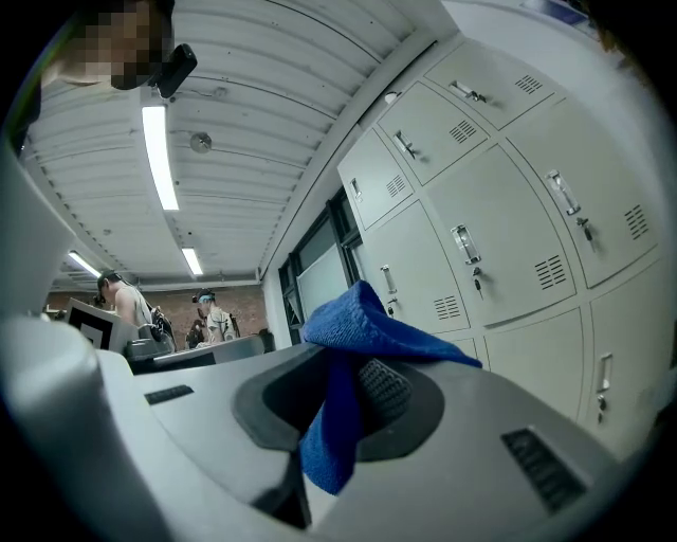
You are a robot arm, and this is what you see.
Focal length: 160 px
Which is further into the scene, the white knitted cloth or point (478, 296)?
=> Not in view.
Does the camera see point (357, 213) from a shorter distance than point (295, 295)?
=> Yes.
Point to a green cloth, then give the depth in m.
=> No green cloth visible.
At which pixel can you see the cloth, and how far away, in m?
=> (360, 328), 0.078 m
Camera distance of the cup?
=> Not in the image.
